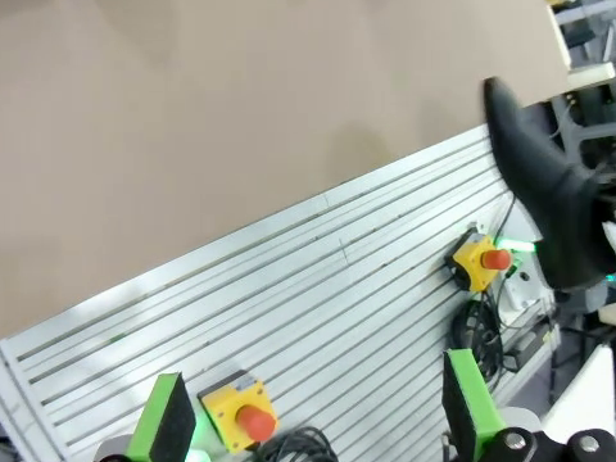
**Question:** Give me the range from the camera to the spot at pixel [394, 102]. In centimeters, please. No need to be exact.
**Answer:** 57cm

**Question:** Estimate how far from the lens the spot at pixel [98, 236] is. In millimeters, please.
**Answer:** 387mm

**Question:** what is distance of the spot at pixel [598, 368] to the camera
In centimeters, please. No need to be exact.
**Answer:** 99cm

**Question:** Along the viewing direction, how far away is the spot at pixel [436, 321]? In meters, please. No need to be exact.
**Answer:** 0.81m

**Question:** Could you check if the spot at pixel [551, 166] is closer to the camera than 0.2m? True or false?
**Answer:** False

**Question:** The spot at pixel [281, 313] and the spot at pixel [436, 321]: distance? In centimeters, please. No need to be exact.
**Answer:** 32cm

